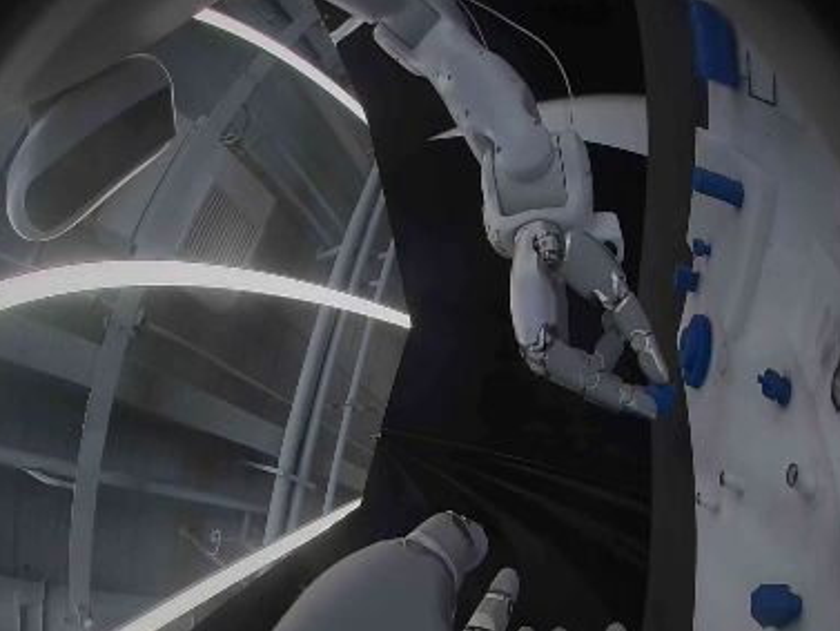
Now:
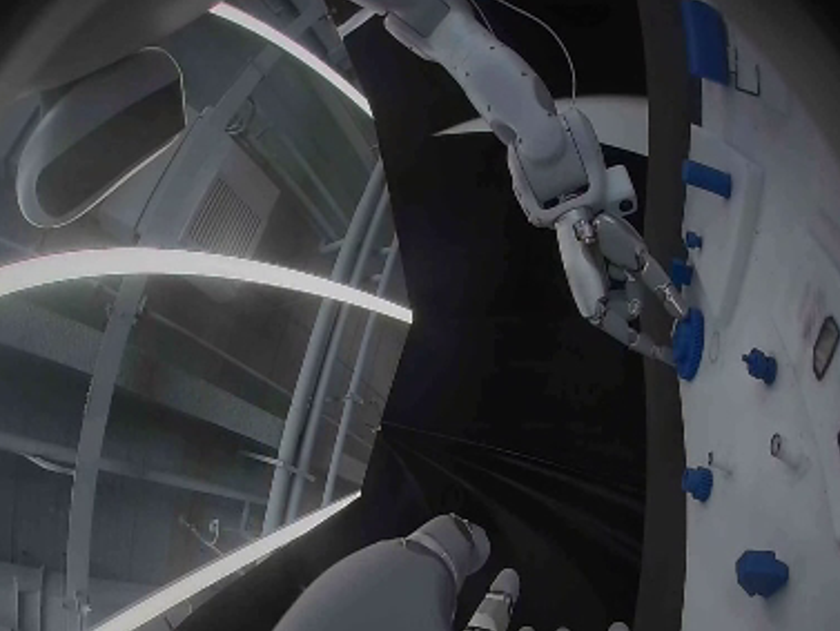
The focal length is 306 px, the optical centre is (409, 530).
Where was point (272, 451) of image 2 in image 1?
[273, 460]
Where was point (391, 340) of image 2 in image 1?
[389, 345]
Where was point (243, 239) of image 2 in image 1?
[240, 248]
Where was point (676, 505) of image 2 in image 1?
[684, 520]
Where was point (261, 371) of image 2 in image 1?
[260, 380]
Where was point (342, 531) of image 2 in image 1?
[343, 540]
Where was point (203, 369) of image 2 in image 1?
[202, 379]
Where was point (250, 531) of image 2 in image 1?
[251, 541]
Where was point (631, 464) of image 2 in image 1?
[633, 466]
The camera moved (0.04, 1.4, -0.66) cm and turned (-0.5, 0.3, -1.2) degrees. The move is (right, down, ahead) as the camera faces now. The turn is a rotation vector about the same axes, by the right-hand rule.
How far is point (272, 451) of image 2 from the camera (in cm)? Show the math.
In image 1: (273, 460)
Lens distortion: too large to triangulate
Depth by eye: about 256.9 cm
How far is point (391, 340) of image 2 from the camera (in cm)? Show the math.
In image 1: (389, 345)
Lens distortion: too large to triangulate
Depth by eye: about 316.6 cm
